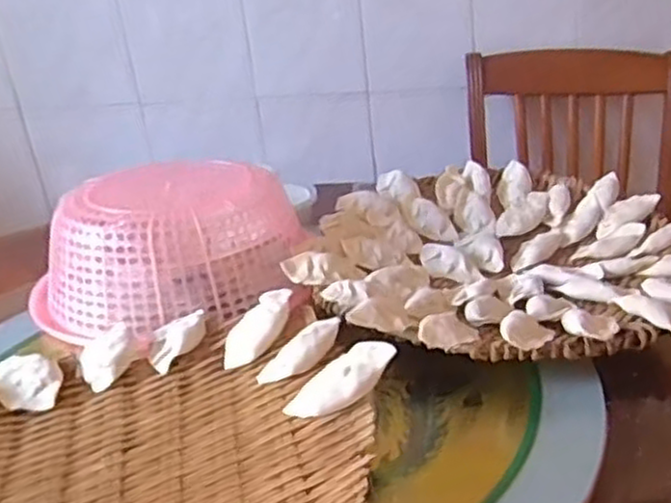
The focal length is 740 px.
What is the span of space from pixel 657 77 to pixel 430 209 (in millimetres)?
728

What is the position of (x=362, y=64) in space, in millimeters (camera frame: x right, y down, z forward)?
(59, -353, 1427)

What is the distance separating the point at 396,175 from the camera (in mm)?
876

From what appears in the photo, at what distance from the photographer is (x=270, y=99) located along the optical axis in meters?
1.47

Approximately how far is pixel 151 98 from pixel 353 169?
0.39 metres

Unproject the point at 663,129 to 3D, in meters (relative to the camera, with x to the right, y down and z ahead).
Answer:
(0.631, -0.237, 1.340)

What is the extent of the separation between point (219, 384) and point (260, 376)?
35 millimetres

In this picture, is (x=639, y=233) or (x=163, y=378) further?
(x=639, y=233)

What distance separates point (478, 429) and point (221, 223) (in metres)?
0.32

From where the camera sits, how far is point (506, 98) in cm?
135.7

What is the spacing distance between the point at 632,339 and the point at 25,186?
126.4 cm

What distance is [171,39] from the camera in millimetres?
1422

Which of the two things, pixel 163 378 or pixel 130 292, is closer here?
pixel 163 378

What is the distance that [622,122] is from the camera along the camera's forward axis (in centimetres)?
135.6

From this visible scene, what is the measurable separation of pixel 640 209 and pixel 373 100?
2.562ft

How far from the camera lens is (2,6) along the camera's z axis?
141.5 centimetres

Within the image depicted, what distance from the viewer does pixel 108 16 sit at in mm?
1411

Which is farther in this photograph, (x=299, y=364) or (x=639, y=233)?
(x=639, y=233)

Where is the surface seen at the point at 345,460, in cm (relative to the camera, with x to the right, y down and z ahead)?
(0.9, 13.4, 47.9)

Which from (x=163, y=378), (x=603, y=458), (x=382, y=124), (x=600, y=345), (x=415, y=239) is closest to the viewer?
(x=603, y=458)

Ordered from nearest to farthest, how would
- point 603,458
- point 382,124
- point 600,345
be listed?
point 603,458 < point 600,345 < point 382,124

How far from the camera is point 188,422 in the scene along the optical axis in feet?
1.86

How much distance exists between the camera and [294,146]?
150.6 centimetres
